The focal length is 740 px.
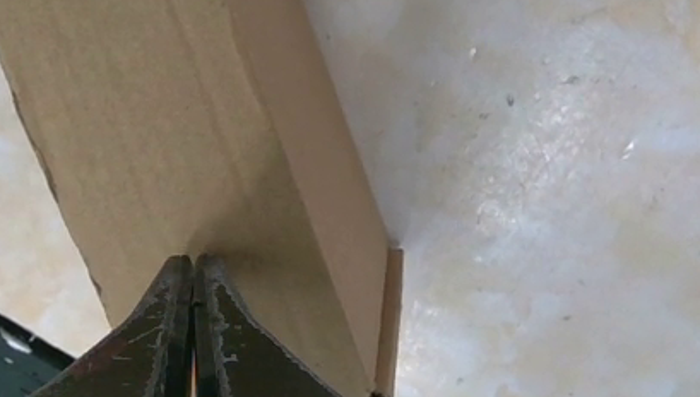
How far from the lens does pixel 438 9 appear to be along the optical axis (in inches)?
8.87

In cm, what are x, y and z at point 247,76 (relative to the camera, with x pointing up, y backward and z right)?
(2.3, -14.0, -2.0)

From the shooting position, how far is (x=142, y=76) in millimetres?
140

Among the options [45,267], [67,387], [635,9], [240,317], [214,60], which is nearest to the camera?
[67,387]

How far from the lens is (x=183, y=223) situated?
148mm

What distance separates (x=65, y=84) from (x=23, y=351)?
16.2 cm

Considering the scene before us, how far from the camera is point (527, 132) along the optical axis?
23.5 cm

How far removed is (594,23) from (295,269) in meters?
0.127

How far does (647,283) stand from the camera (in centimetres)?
24.7

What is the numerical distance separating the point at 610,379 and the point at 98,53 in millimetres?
195

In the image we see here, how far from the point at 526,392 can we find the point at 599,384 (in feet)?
0.074

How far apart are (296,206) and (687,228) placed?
0.474ft

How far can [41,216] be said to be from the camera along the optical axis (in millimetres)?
250

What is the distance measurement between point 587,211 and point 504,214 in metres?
0.024

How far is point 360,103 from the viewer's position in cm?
23.4

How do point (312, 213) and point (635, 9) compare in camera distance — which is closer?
point (312, 213)

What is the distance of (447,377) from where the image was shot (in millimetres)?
259

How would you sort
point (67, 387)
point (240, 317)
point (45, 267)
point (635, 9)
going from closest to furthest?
point (67, 387), point (240, 317), point (635, 9), point (45, 267)

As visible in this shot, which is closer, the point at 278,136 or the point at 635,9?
the point at 278,136

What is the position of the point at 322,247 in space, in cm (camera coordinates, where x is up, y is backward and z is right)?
(-1.0, -15.2, -0.6)

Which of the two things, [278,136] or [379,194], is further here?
[379,194]

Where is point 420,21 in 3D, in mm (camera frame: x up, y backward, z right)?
(53, -227, 20)

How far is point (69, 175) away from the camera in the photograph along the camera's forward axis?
0.480 ft
